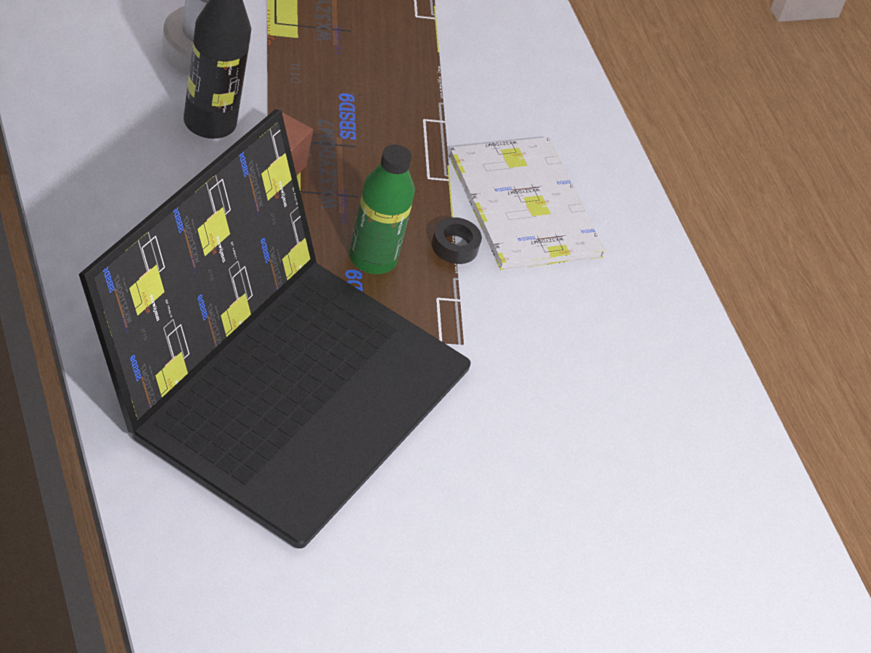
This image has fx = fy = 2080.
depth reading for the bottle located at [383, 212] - 2.14 m.
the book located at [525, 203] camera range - 2.31 m.
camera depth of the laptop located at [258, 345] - 2.10 m.
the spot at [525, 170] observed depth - 2.34 m.
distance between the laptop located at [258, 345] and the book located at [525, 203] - 0.38 m.
